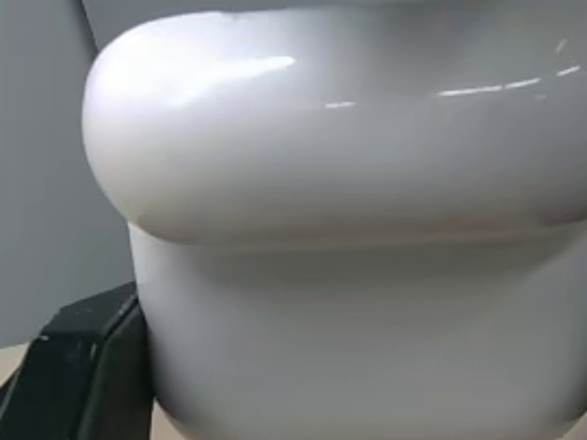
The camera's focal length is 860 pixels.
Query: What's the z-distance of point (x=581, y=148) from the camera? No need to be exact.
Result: 71mm.
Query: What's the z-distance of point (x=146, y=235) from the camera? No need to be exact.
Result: 82mm.
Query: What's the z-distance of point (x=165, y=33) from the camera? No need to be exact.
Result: 75mm.
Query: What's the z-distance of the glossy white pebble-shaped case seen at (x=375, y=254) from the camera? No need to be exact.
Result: 80mm.
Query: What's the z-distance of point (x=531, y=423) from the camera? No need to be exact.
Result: 86mm.
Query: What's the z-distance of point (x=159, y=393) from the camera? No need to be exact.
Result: 90mm.
